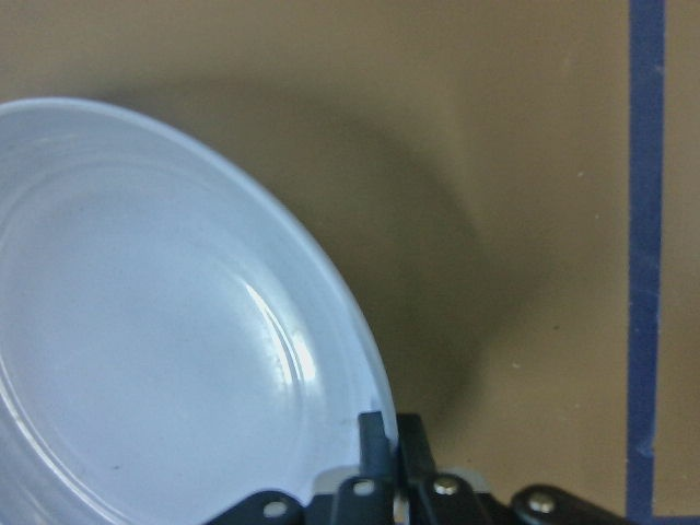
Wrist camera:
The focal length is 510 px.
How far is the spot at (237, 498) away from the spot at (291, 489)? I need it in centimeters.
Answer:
2.2
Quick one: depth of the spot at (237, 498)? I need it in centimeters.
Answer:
18.4
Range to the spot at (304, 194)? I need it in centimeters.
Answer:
17.5
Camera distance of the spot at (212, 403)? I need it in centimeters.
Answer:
17.0
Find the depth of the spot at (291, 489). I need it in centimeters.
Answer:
17.7
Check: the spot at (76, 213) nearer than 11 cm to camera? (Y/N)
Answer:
N
